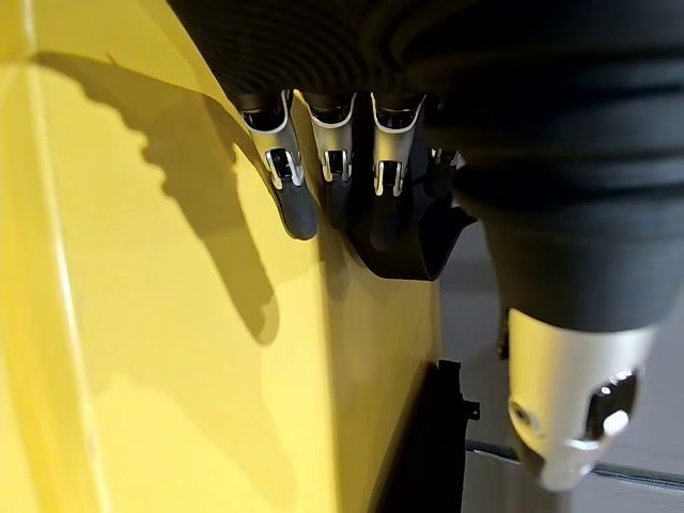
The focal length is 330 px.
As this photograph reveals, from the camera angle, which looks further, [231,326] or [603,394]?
[231,326]

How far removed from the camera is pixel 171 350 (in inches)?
4.25

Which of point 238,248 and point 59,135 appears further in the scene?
point 238,248

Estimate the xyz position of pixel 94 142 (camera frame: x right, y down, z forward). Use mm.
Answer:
(-66, -35, 87)

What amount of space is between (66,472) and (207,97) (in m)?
0.119

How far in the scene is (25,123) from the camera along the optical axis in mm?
75

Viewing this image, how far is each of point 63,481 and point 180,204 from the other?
0.080 metres

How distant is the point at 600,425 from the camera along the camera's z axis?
0.068 metres

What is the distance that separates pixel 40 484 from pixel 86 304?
0.042 meters

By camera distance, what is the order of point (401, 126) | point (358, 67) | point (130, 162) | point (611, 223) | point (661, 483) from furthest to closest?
point (661, 483) > point (401, 126) > point (130, 162) > point (358, 67) > point (611, 223)

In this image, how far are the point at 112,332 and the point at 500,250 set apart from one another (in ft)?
0.325

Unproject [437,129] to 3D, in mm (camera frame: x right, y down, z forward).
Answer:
(16, -27, 61)

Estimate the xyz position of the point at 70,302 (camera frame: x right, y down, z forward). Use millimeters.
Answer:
(-69, 7, 83)

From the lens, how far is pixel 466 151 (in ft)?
0.192

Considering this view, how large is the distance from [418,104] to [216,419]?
13.7 cm

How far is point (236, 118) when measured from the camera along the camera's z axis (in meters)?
0.132

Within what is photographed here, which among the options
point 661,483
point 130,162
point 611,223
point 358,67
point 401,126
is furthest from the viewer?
point 661,483

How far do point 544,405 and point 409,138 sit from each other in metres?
0.104

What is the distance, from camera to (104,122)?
0.090m

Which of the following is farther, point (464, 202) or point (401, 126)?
point (401, 126)

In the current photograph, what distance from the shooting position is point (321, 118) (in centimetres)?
13.5

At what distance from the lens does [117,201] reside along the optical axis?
93mm

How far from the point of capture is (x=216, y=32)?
68 mm
